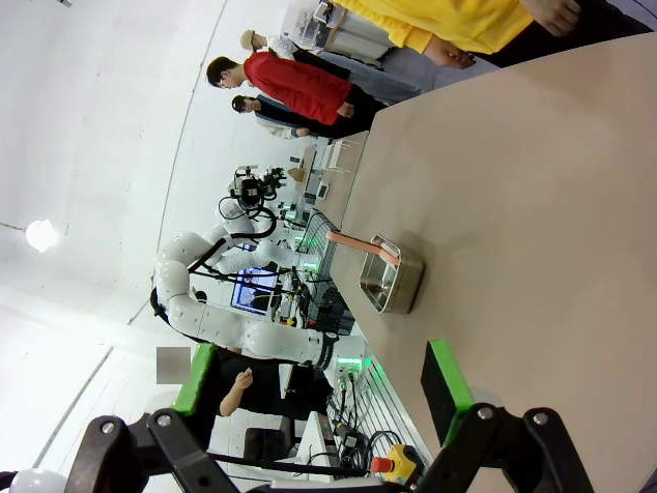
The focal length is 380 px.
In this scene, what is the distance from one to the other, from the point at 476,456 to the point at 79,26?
525.7 centimetres

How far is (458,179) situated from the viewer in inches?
24.38

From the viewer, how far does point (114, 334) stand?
3.672 metres

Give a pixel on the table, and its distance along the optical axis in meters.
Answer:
(535, 175), 0.426 meters

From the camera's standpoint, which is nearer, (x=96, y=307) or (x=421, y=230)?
(x=421, y=230)

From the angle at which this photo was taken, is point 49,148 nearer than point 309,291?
No

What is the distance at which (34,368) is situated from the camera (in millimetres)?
2670

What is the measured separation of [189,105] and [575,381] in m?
4.508

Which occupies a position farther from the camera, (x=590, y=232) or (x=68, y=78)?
(x=68, y=78)

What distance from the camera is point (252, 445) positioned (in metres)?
2.849

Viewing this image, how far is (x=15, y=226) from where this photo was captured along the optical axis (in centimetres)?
380.2

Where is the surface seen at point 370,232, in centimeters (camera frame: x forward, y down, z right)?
(100.8, -3.8, 11.3)

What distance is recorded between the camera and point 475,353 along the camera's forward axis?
0.462 m

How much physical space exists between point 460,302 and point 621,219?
0.284 meters

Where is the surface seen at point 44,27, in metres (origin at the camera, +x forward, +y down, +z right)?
(3.137, -2.794, -3.589)

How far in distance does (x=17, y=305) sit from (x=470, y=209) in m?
4.855

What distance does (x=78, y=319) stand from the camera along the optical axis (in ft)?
11.921

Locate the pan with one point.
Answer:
(392, 274)

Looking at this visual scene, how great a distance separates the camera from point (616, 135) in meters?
0.299
